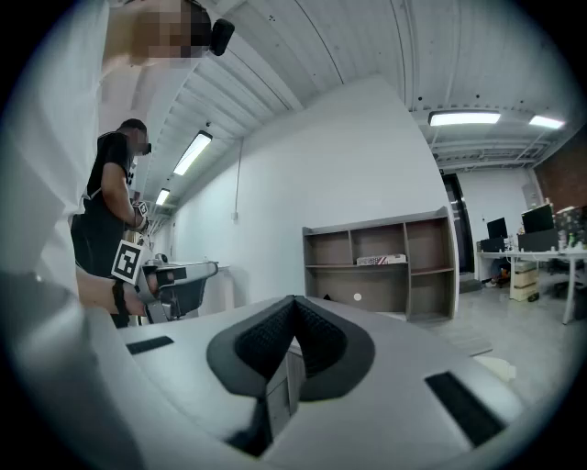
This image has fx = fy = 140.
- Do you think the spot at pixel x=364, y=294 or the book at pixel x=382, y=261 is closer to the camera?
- the book at pixel x=382, y=261
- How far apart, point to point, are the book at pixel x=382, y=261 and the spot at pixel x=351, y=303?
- about 0.362 metres
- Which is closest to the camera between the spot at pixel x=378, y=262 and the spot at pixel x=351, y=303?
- the spot at pixel x=378, y=262
